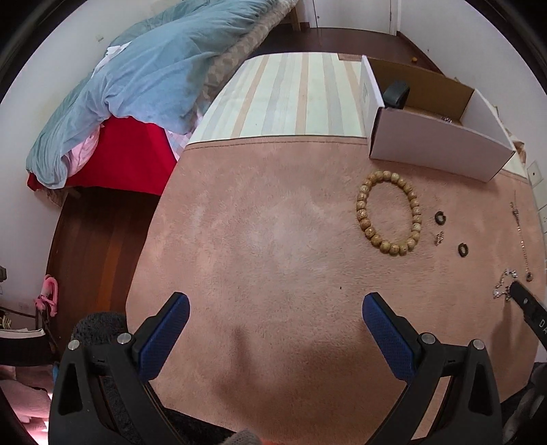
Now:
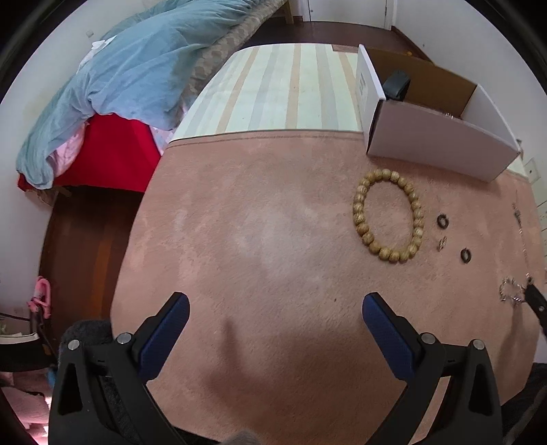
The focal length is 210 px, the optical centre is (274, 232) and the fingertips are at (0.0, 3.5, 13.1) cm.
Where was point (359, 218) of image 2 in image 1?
[361, 214]
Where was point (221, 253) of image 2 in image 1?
[236, 246]
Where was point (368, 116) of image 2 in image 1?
[370, 122]
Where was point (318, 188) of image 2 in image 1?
[324, 188]
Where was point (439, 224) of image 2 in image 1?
[436, 221]
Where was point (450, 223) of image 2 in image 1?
[447, 220]
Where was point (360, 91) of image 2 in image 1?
[363, 99]
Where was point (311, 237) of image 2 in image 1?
[319, 231]
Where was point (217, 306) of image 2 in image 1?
[232, 294]
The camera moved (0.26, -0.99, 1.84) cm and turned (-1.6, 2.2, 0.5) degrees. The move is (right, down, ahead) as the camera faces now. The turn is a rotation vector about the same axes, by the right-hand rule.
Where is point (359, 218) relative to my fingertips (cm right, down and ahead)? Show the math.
Match in image 1: (361, 214)
Lens distortion: small
Corrected for the turn = (361, 214) rotated by (1.6, -2.2, -0.5) degrees = (352, 208)
Parallax in y = 208 - 218 = -10 px
Pixels from centre = 208 - 232 = -24 px
Depth = (focal length * move down - pixels from centre * move ahead) / parallax = (210 * (-0.99) - (-24) * 1.84) / (-10) = (-207.9 - (-44.16)) / (-10) = -163.74 / (-10) = 16.4 cm
Right of the camera: about 7.0 cm
Down from the camera: about -1.2 cm
From the fingertips = (right, down, depth) - fingertips = (7.0, -1.2, 16.4) - (0.0, 3.5, 13.1) = (7.0, -4.7, 3.3) cm
If I closed now, would that point be between the fingertips? no
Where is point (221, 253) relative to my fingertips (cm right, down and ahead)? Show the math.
Match in image 1: (236, 246)
Lens distortion: too large to triangulate
Estimated depth: about 17.2 cm
Right of the camera: about -4.5 cm
Down from the camera: about 1.8 cm
From the fingertips = (right, down, depth) - fingertips = (-4.5, 1.8, 17.2) - (0.0, 3.5, 13.1) = (-4.5, -1.7, 4.1) cm
If I closed now, would that point be between the fingertips? no
